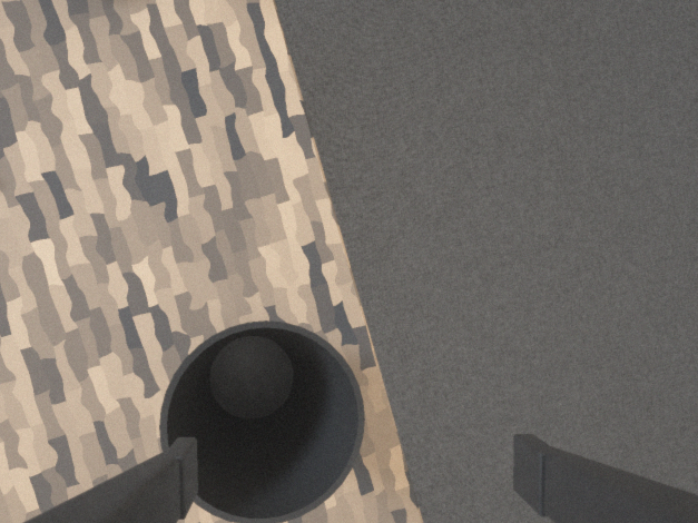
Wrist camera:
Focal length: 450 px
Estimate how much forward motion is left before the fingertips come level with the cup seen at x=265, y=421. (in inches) Something like 6.0 inches.
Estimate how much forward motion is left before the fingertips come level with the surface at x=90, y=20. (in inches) Something like 6.1 inches.
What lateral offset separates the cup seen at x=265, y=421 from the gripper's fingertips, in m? My estimate is 0.040 metres to the left.
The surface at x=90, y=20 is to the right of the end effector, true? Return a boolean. False
